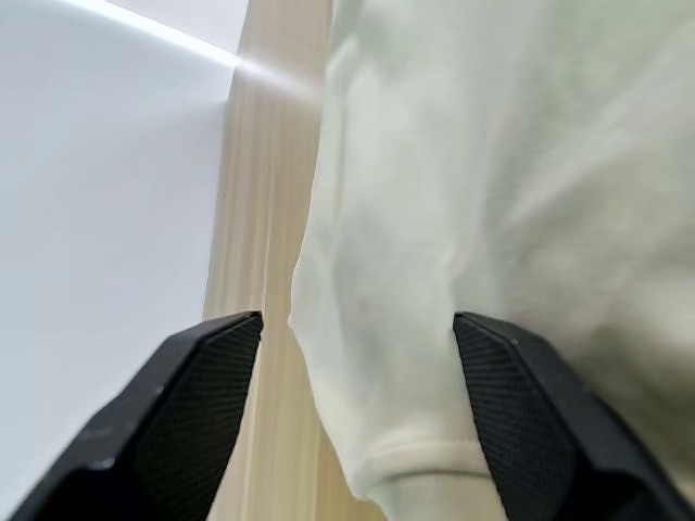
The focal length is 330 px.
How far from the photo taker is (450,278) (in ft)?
0.340

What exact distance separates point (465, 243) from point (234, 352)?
7.3cm

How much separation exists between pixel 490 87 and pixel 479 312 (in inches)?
2.56

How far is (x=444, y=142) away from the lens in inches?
4.47

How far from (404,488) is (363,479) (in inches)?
0.70

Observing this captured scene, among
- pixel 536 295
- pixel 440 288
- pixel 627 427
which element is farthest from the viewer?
pixel 440 288

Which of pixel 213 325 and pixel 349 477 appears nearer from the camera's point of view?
pixel 213 325

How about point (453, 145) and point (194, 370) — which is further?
point (453, 145)

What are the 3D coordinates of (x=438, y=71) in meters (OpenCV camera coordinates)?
(0.031, -0.078, 0.122)

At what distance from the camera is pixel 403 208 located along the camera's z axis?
0.127 metres

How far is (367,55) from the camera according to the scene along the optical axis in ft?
0.550

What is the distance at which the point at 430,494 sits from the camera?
0.320 feet

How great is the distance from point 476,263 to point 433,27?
0.317ft

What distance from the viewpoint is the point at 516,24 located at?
9.3 centimetres

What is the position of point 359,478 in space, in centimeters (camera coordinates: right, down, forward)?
(0.2, 7.1, 11.9)

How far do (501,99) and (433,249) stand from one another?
4.6cm

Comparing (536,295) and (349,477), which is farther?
(349,477)

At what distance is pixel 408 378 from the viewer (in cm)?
11.3

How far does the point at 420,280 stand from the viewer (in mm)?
114

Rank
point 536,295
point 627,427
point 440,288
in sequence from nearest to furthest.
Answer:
point 627,427 → point 536,295 → point 440,288

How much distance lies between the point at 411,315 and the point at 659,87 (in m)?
0.082

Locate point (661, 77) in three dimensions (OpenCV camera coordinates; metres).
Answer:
(0.061, -0.040, 0.063)

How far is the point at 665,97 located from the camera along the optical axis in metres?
0.063
